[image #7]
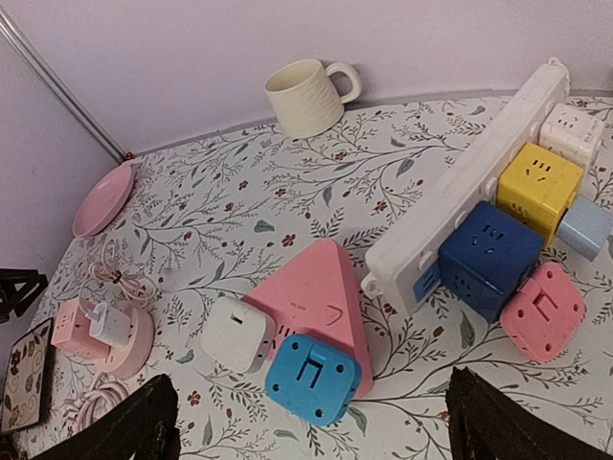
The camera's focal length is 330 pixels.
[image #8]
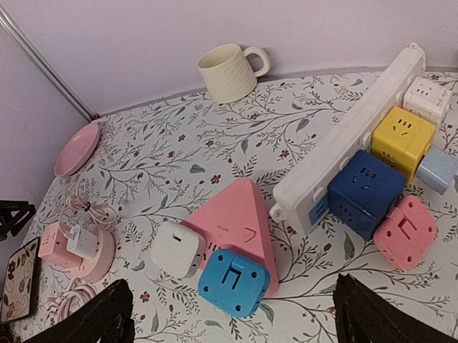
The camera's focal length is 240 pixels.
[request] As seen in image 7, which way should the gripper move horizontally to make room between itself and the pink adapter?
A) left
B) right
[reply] A
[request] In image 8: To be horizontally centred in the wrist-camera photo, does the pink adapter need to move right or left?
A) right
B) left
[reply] B
